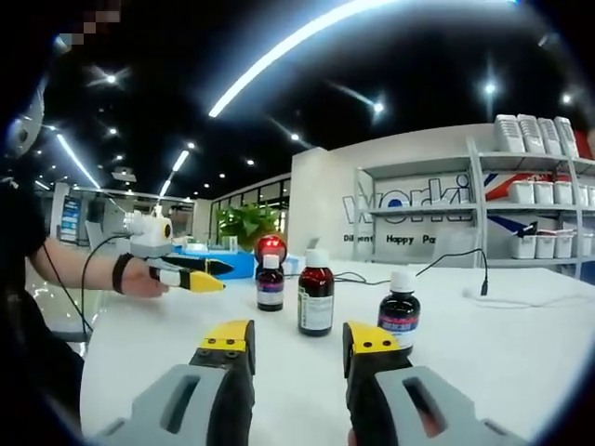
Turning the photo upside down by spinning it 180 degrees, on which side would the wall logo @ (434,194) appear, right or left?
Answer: left
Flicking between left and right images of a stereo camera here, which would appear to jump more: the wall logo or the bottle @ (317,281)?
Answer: the bottle
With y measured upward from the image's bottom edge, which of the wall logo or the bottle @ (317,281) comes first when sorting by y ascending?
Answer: the bottle
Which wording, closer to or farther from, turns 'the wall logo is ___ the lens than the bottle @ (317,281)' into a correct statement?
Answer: farther from
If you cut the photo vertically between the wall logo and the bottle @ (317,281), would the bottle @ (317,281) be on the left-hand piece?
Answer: yes
